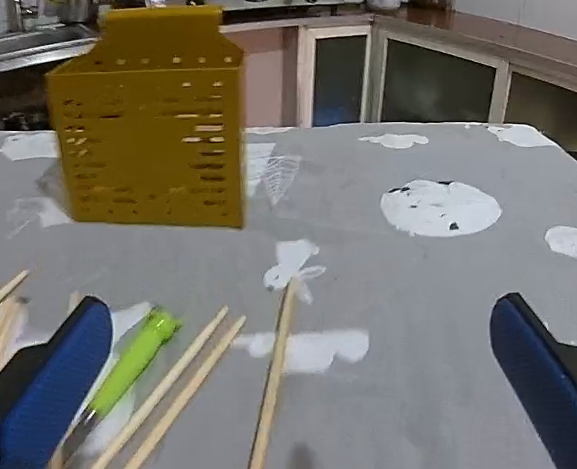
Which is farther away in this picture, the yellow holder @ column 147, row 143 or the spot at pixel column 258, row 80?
spot at pixel column 258, row 80
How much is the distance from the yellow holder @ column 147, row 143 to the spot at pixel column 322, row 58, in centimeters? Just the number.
124.9
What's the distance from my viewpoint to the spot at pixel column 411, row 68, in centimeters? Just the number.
146.0
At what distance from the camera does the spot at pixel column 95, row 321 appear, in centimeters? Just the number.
10.3
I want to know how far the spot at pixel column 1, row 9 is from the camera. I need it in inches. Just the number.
47.5
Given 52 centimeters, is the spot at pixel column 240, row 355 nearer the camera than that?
Yes
